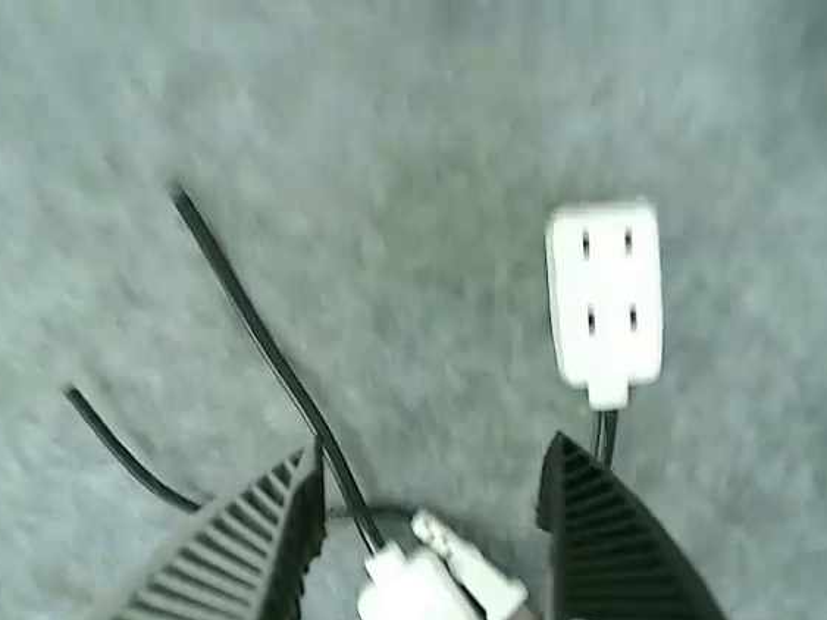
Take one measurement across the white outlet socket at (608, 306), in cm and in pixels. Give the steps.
Physical size ≈ 3.0 cm
Endpoints: (551, 310), (661, 303)
Size in pixels = sqrt((661 - 551)^2 + (310 - 303)^2) = 110 px
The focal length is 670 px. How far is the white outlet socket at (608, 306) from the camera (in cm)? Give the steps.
Distance from the camera = focal length * physical size / size in pixels = 670 * 3.0 / 110 = 18.3 cm
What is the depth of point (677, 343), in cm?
20.1
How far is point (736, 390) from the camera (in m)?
0.200
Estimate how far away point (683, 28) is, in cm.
19.9
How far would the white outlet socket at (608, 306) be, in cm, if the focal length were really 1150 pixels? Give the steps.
Distance from the camera = focal length * physical size / size in pixels = 1150 * 3.0 / 110 = 31.4 cm
